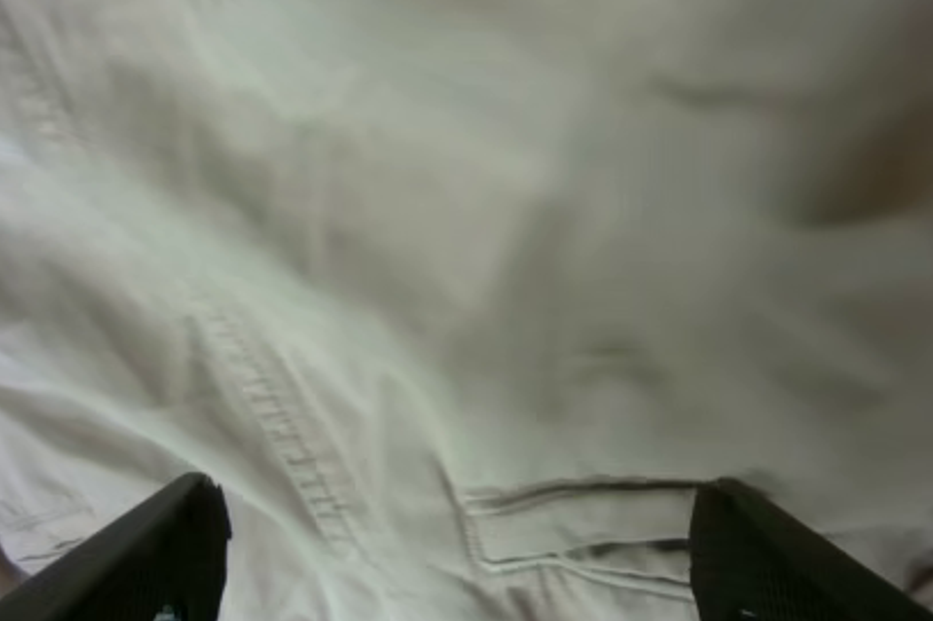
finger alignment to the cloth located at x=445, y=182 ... Left by 0.1 in / up by 0.3 in.
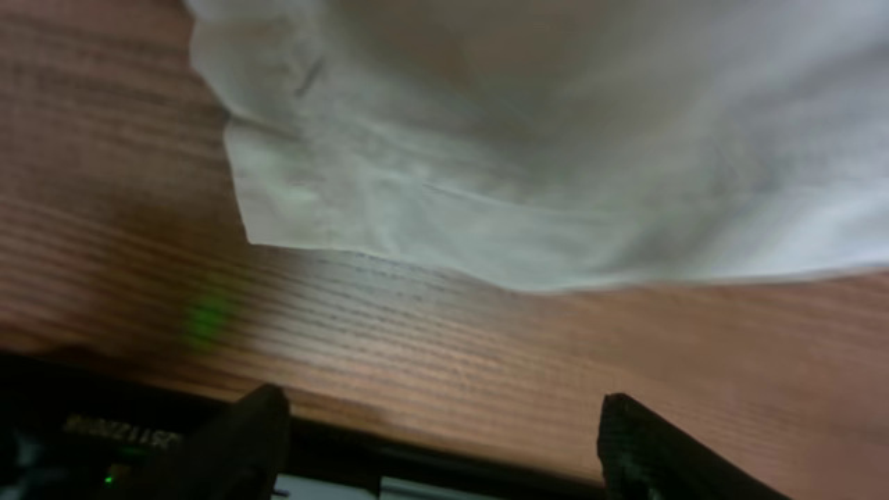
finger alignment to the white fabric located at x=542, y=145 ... Right by 1.1 in / up by 1.7 in.
